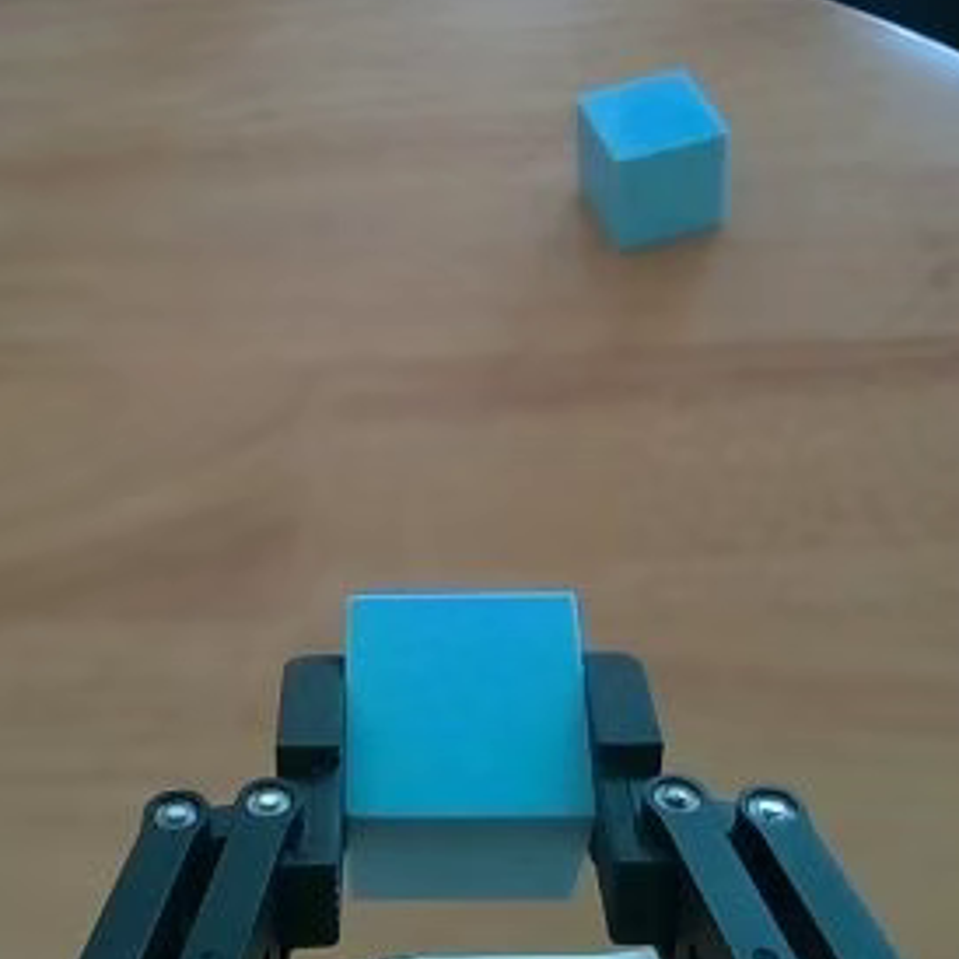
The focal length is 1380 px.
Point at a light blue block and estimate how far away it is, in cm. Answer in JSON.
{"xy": [649, 138], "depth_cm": 34.2}
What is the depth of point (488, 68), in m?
0.428
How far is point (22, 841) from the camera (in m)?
0.258
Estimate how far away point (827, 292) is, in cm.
33.7
